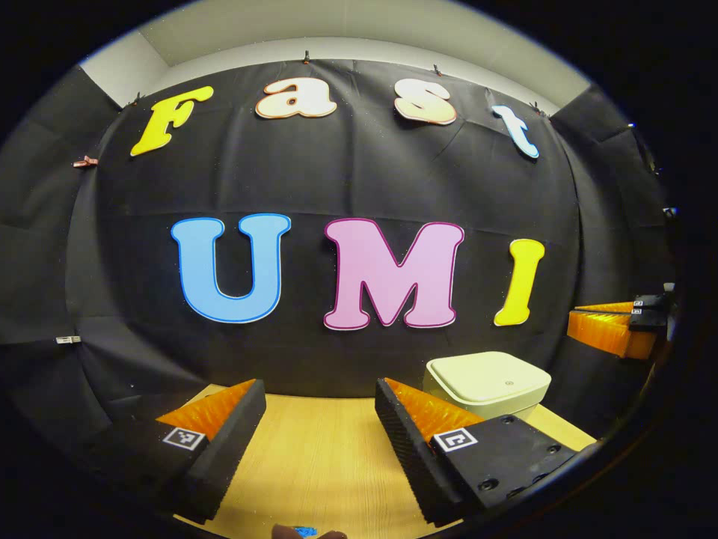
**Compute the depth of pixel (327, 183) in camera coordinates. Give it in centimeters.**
53.6 centimetres

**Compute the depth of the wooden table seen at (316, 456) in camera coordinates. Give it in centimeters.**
39.0 centimetres

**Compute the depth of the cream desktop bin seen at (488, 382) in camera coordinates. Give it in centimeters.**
31.6 centimetres

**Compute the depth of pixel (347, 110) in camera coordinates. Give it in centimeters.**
53.9 centimetres

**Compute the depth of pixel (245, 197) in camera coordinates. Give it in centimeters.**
50.2 centimetres

